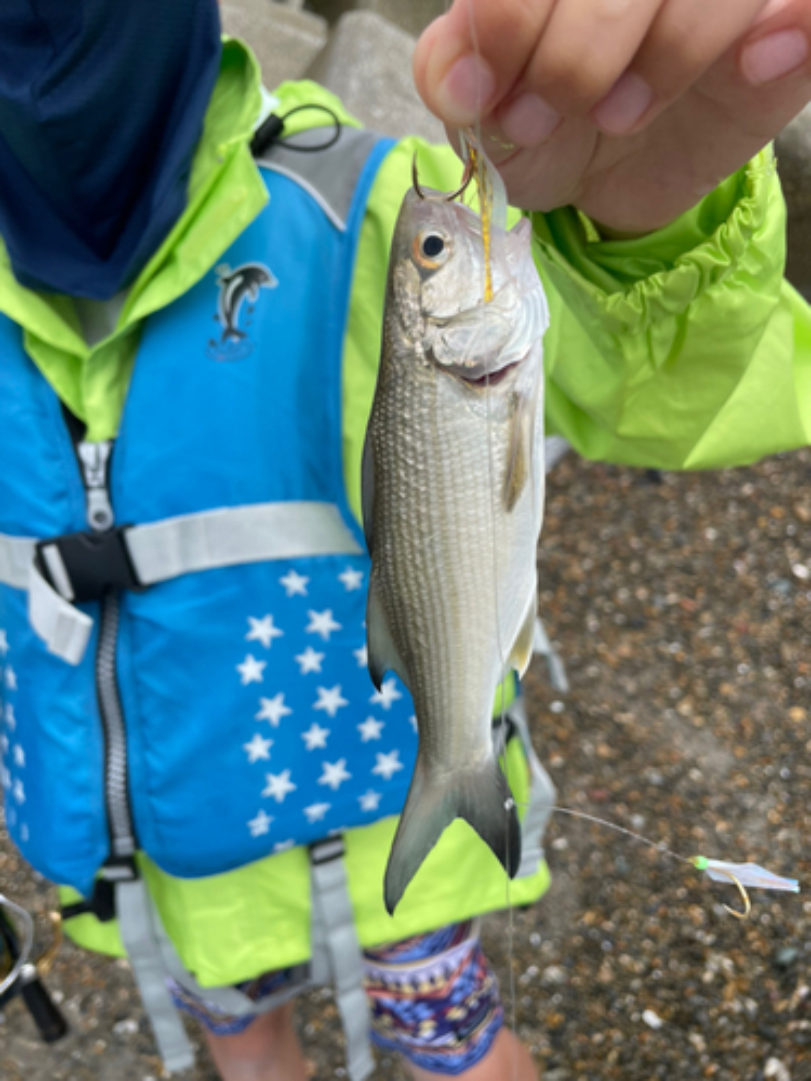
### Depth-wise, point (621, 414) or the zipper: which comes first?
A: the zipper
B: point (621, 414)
B

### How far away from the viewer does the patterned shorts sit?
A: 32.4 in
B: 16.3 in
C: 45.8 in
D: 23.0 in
A

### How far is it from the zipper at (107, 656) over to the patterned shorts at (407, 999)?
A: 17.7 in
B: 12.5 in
B

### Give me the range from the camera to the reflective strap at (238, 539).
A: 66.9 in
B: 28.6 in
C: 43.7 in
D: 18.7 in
B

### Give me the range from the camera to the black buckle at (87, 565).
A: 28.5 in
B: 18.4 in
A

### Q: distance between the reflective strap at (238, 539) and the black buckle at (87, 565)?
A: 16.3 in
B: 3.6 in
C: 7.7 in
B

